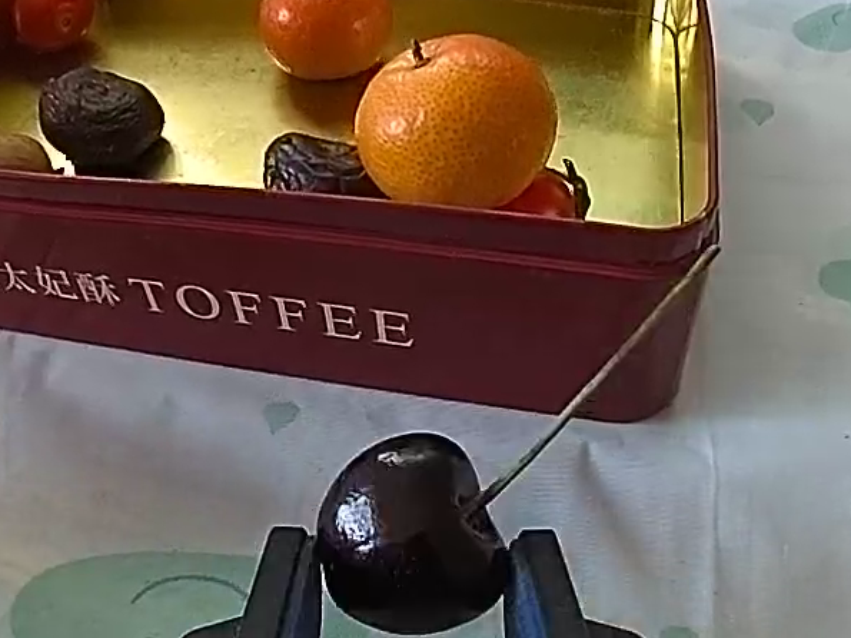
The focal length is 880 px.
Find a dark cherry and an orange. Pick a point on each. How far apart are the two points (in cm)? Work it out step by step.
Dark cherry: pixel (411, 558), depth: about 11.1 cm
Orange: pixel (458, 119), depth: about 16.5 cm
Difference in the image plane: about 7.0 cm
Depth difference = 16.5 - 11.1 = 5.4 cm
Total distance = sqrt(difference in the image plane^2 + depth difference^2) = sqrt(7.0^2 + 5.4^2) = 8.8 cm
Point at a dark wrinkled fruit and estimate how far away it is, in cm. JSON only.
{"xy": [100, 119], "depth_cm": 23.0}
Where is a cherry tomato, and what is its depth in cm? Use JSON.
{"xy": [53, 9], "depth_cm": 28.1}
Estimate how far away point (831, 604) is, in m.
0.148
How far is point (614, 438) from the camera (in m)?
0.176
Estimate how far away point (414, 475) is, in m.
0.116
